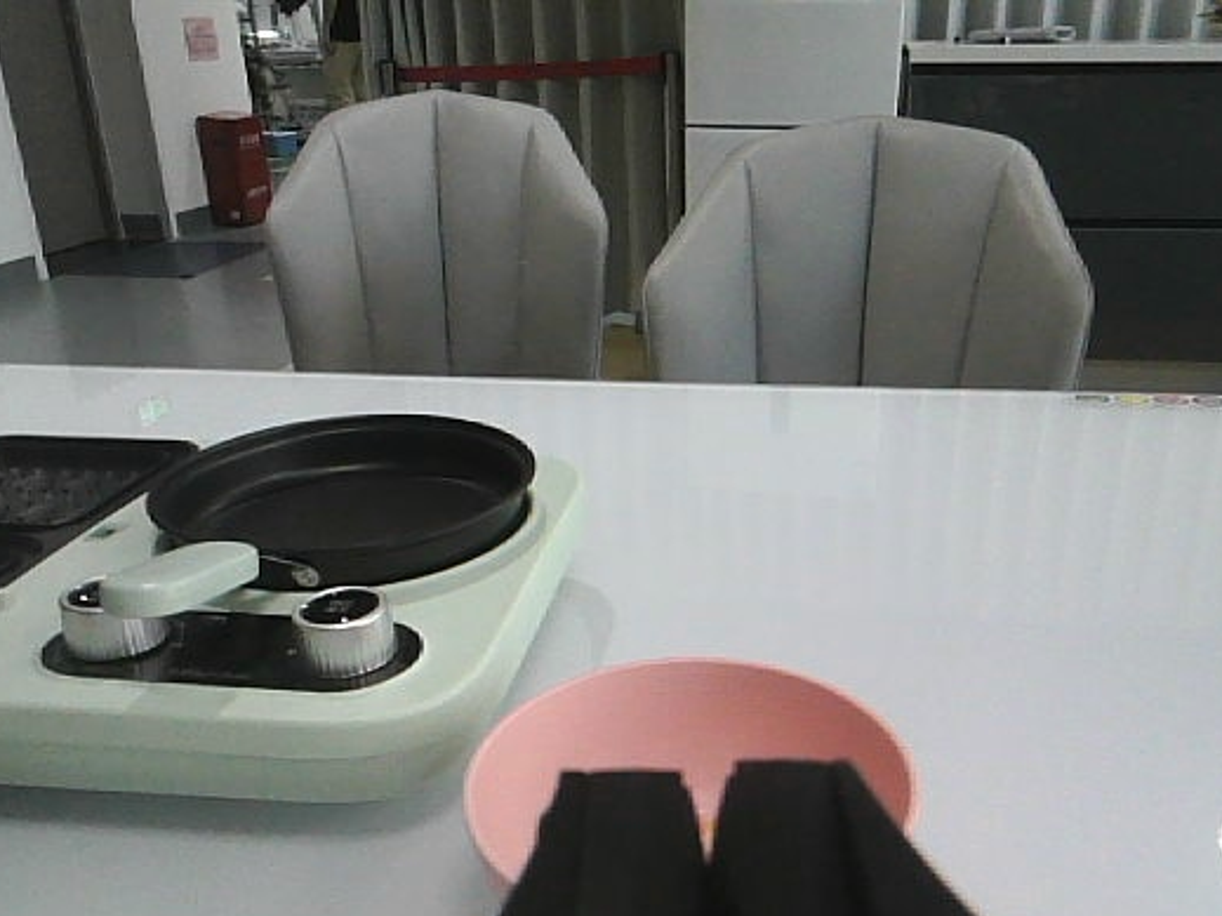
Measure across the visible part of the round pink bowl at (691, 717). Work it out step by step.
True size: about 13.0 cm
Opposite edges: (465, 787), (889, 729)
Size in pixels = sqrt((889 - 465)^2 + (787 - 729)^2) = 428 px
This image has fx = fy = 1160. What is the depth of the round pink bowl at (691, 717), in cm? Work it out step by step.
Distance from the camera = focal length * true size / size in pixels = 1160 * 13.0 / 428 = 35.2 cm
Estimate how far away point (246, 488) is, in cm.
54.5
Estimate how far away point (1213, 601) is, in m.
0.564
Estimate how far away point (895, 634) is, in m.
0.538
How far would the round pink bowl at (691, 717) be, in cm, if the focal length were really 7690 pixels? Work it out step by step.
Distance from the camera = focal length * true size / size in pixels = 7690 * 13.0 / 428 = 233.6 cm
